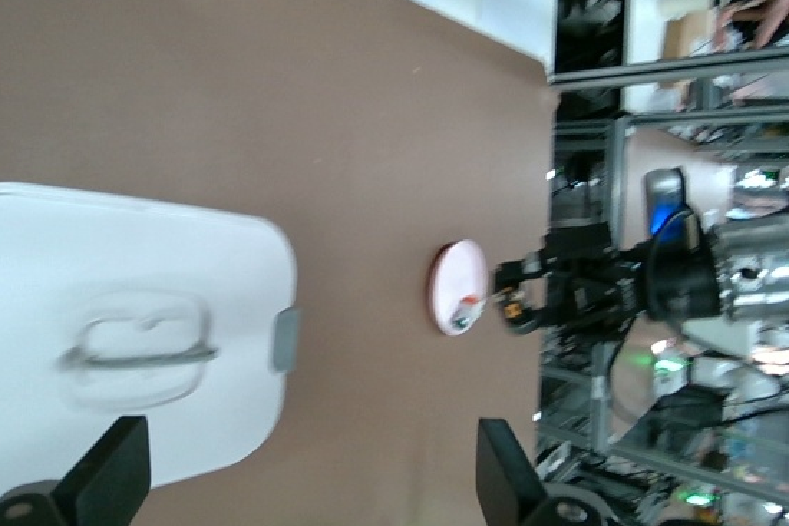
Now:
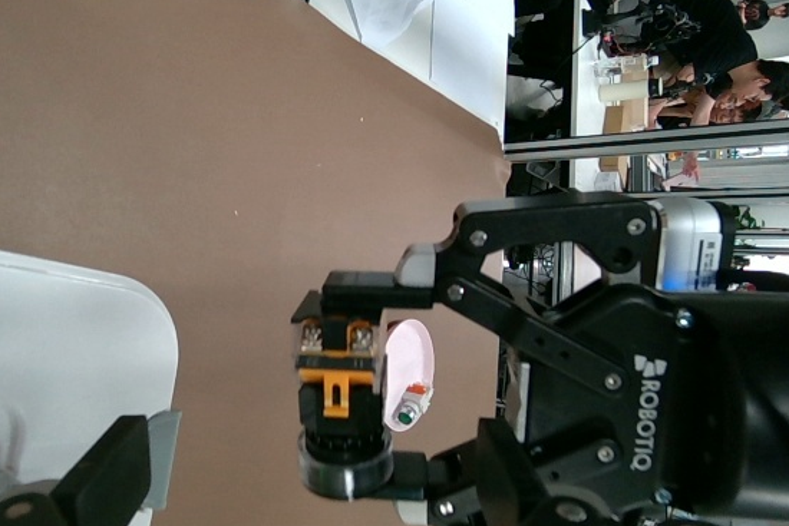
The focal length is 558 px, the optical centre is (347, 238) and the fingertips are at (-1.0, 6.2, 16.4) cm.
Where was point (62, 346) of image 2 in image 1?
[224, 264]
